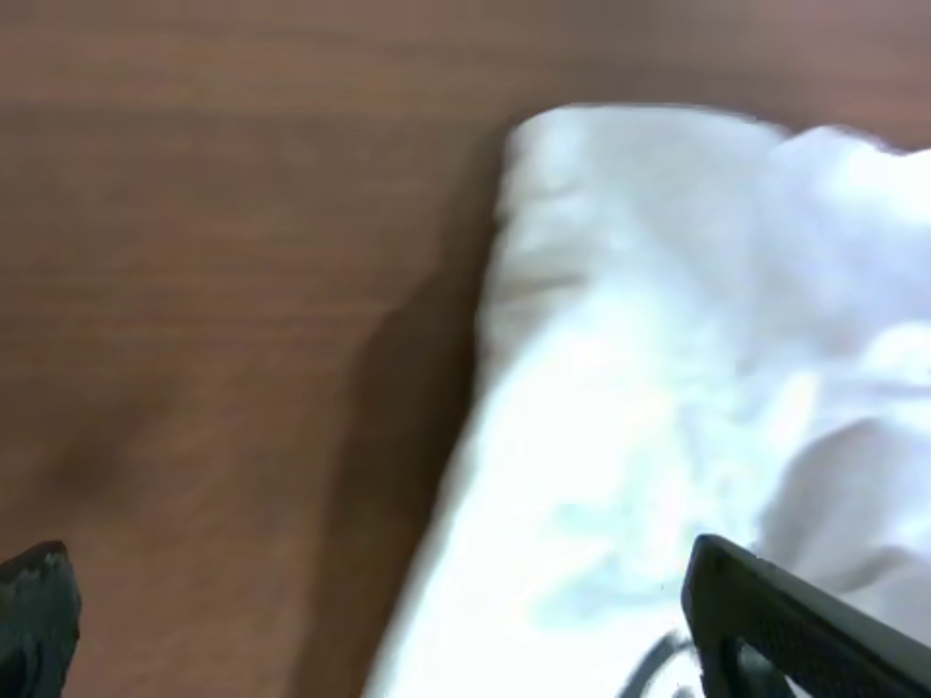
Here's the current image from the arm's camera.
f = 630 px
Operator: How much farther forward along the gripper's axis is the shirt seen at <675, 369> than the fingertips?
Robot: Close to 13 cm.
Operator: lateral offset of the shirt seen at <675, 369> from the gripper fingers?
Robot: Should be 11 cm to the right.
